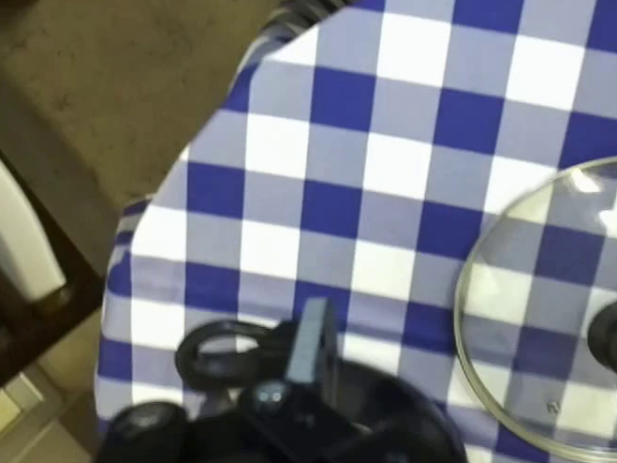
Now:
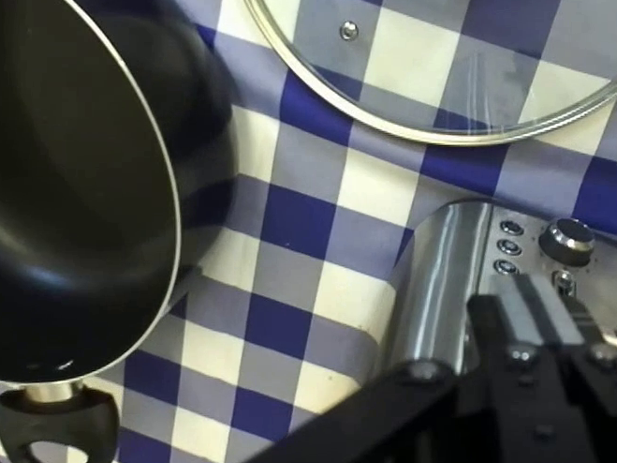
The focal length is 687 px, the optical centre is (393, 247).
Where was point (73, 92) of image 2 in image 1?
hidden
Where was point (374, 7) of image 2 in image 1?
[561, 384]
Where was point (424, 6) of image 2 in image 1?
[597, 381]
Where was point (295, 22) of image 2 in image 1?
[504, 395]
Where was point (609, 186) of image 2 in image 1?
out of view
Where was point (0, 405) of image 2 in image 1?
out of view
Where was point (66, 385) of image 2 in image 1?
out of view
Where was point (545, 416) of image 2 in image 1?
on the gripper
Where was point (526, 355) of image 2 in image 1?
on the gripper
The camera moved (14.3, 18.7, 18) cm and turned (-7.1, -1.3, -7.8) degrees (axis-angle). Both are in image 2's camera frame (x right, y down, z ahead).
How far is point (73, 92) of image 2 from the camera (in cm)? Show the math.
In image 1: hidden, so can't triangulate
Estimated depth ≈ 42.6 cm
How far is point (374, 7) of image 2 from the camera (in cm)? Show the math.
In image 1: (561, 384)
Lens distortion: small
Without the rotation = (561, 384) rotated by (7.1, 1.3, 7.8) degrees = (560, 320)
Parallax in y = 320 − 7 = 313 px
Pixels from centre = 320 − 247 = 73 px
Depth = (focal length × move down − pixels from centre × move ahead) / parallax = (687 × 18.7 − 73 × 18) / 313 = (12846.9 − 1314) / 313 = 11532.9 / 313 = 36.8 cm
